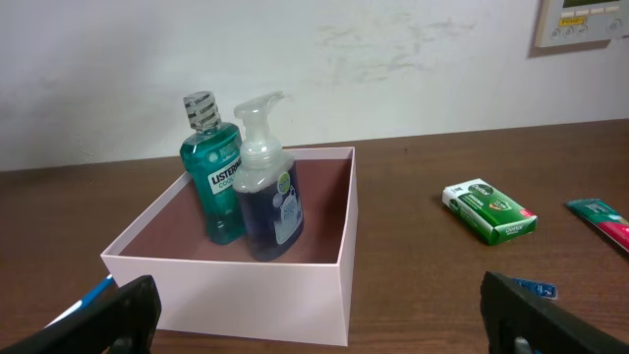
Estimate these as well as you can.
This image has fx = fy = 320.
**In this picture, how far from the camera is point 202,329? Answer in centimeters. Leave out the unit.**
27.9

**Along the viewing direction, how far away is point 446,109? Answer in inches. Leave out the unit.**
23.3

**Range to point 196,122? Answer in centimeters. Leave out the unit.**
33.7

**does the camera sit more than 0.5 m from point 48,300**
no

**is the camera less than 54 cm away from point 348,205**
yes

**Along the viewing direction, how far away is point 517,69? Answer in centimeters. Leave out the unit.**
54.5

